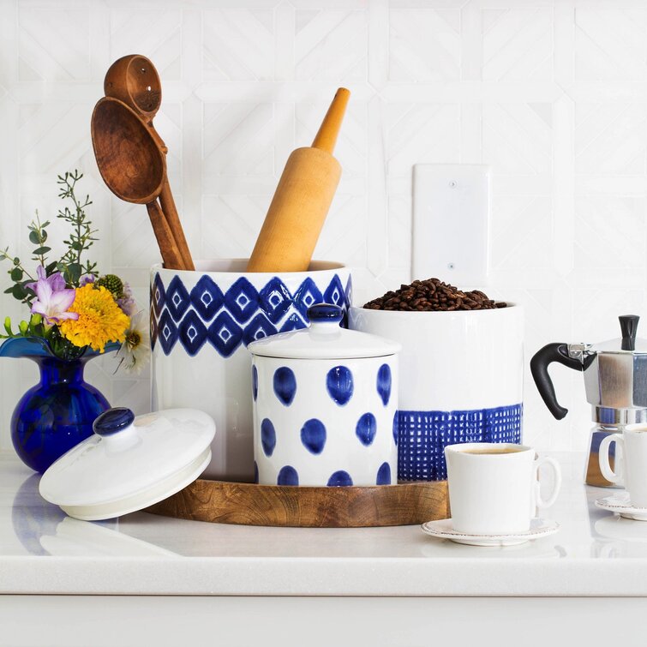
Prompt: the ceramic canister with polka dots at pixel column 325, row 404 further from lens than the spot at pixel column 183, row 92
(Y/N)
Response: N

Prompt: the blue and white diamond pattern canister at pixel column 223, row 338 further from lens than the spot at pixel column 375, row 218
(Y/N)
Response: N

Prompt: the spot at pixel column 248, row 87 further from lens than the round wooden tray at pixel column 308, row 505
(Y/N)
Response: Y

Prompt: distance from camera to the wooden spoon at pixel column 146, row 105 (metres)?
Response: 1.192 metres

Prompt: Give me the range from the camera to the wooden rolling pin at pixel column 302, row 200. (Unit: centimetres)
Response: 118.2 centimetres

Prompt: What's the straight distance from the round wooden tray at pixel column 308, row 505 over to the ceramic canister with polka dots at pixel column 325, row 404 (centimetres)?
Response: 8.1 centimetres

